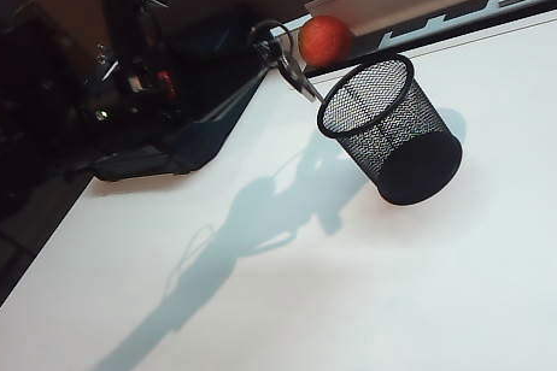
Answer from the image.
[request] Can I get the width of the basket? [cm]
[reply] about 7.9 centimetres
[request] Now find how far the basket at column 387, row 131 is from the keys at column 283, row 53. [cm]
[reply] about 10.2 centimetres
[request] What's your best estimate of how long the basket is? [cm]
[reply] about 13.0 centimetres
